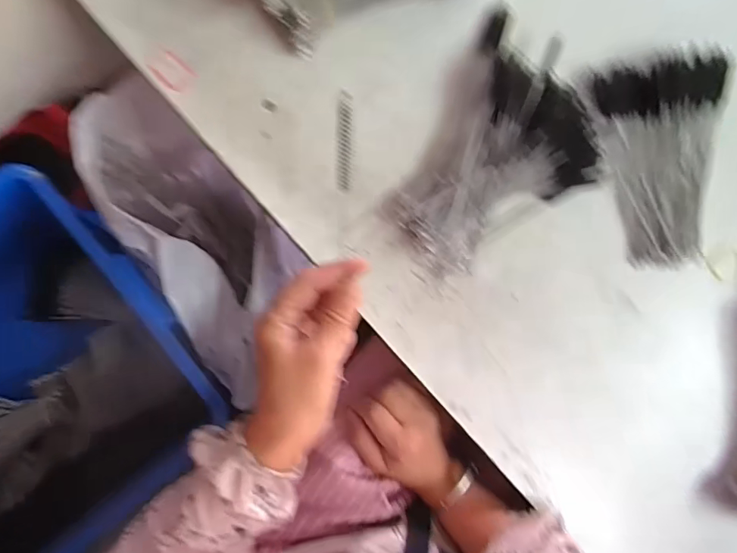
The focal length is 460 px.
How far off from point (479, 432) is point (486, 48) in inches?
14.19

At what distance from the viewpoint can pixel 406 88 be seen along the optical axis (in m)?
0.439

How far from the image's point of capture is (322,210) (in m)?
0.423

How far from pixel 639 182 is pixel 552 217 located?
9.5 cm

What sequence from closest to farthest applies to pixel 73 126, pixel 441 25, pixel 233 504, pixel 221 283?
1. pixel 233 504
2. pixel 441 25
3. pixel 73 126
4. pixel 221 283

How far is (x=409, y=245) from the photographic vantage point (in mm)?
423

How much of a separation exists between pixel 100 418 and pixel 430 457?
1.686 ft

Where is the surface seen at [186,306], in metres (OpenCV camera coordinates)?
(-0.243, 0.040, 0.605)

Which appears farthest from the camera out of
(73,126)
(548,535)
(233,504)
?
(73,126)

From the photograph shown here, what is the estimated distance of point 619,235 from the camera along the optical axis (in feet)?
1.561

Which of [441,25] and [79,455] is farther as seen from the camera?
[79,455]

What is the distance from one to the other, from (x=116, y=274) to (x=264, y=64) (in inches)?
12.08

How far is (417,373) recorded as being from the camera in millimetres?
418

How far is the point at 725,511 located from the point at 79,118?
774 millimetres

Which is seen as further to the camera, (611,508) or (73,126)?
(73,126)

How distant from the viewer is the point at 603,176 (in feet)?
1.512

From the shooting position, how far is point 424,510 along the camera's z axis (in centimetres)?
44.0

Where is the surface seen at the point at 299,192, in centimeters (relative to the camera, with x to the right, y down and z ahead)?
(-6.4, -7.7, 42.2)

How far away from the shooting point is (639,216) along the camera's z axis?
0.471 metres

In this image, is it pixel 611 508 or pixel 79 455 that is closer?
pixel 611 508

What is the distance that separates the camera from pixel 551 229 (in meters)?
0.458

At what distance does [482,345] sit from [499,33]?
11.82 inches

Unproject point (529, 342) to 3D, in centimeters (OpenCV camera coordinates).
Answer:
(14.6, 6.0, 43.7)
